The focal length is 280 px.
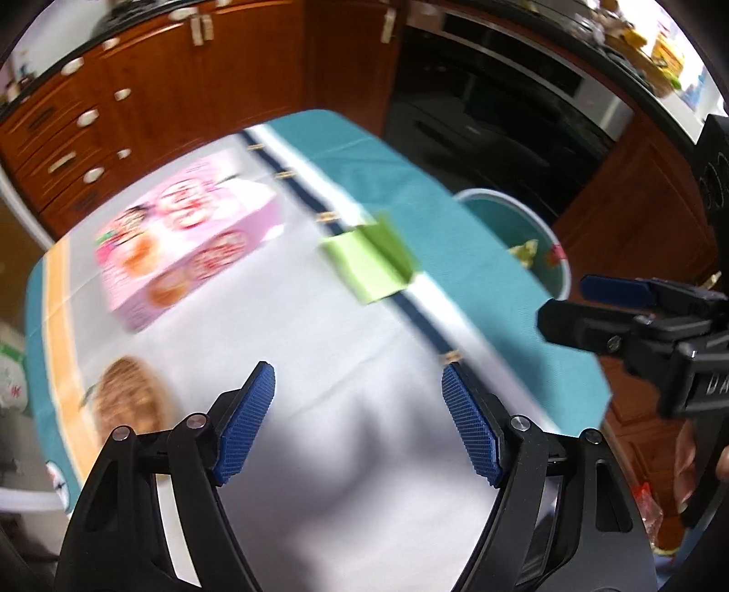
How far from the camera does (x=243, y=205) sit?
21.0 centimetres

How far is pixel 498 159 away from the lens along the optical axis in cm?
53.5

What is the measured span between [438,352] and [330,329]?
0.281ft

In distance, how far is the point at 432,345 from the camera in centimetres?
21.1

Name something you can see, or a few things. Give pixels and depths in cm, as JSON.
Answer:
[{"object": "pink printed box", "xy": [182, 237], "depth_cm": 18.4}, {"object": "grey-blue trash bin", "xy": [515, 214], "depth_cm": 40.3}, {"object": "dark oven", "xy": [492, 100], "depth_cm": 44.9}, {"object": "flat green paper", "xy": [369, 260], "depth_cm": 24.3}]

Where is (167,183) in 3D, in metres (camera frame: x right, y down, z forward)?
(-0.181, -0.108, 0.209)

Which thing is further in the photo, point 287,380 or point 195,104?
point 195,104

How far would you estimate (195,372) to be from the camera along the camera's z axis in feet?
0.590

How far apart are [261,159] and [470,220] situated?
25.8 centimetres

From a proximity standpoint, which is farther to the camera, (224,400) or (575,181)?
(575,181)

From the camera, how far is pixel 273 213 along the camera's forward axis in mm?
232

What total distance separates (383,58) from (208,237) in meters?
0.773

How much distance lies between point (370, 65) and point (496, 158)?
1.587 feet

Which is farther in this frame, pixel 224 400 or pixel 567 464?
pixel 224 400

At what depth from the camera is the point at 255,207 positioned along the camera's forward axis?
211mm

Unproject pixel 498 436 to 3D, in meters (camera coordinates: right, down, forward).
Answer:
(0.040, 0.040, 0.064)

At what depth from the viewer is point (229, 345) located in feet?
0.637

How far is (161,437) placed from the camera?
63 mm
